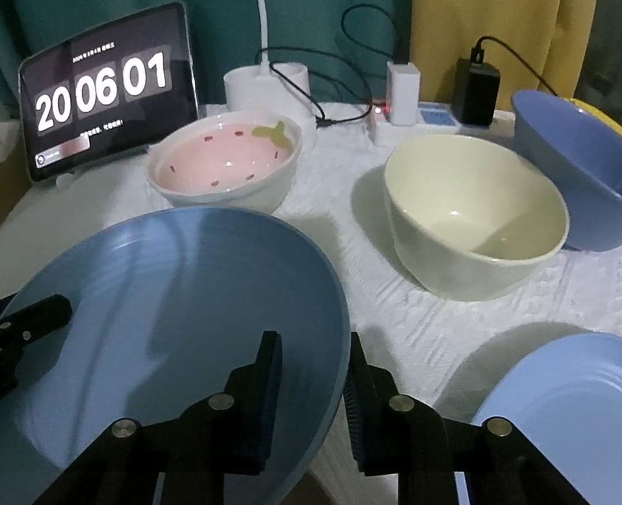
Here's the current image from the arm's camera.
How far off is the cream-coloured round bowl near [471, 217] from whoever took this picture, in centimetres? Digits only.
23.0
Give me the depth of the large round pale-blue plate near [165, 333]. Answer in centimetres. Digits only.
15.8
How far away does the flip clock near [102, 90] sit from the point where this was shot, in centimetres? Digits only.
29.2
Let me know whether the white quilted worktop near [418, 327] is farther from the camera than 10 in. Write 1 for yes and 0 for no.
0
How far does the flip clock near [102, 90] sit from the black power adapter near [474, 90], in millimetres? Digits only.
414
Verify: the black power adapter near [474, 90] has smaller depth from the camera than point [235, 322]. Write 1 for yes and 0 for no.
0
